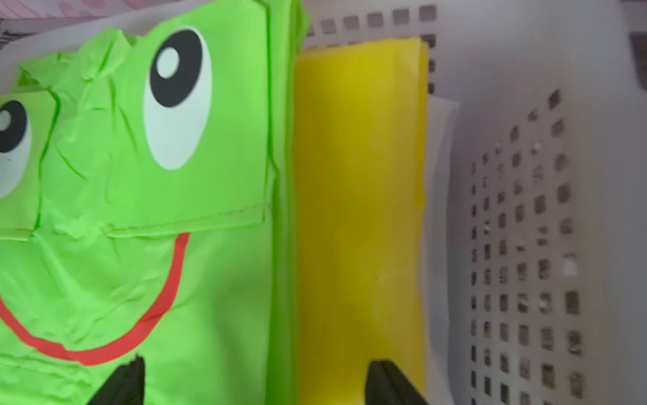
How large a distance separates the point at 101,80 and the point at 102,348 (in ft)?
0.36

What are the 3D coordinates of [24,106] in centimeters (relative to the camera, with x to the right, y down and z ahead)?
(-16.1, -4.8, 17.0)

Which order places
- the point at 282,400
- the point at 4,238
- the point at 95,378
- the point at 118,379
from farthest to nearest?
the point at 4,238
the point at 95,378
the point at 282,400
the point at 118,379

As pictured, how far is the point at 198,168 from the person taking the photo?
12.0 centimetres

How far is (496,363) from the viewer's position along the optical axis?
0.558 ft

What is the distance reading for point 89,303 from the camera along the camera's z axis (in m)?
0.14

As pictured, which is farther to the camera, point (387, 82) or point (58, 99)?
point (58, 99)

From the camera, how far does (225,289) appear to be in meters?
0.11

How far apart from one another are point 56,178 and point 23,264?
41 mm

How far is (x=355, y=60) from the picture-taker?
0.14m

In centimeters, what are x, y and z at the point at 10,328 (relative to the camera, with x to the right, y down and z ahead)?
(-14.6, 5.6, 15.2)

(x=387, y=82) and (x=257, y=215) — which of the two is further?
(x=387, y=82)

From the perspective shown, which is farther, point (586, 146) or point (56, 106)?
point (56, 106)

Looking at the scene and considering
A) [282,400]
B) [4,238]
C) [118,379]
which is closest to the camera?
[118,379]

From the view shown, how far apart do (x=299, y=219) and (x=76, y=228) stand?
98 mm

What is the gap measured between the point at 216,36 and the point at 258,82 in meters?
0.03

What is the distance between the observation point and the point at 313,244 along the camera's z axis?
0.13 meters

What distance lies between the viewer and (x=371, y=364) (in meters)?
0.10

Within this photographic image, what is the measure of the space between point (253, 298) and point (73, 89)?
0.14 metres

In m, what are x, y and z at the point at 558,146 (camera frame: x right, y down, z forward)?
(0.074, -0.018, 0.139)

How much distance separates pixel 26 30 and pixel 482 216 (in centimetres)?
56.3

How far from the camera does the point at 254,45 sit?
11.6 centimetres

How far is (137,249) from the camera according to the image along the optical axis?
0.424 ft
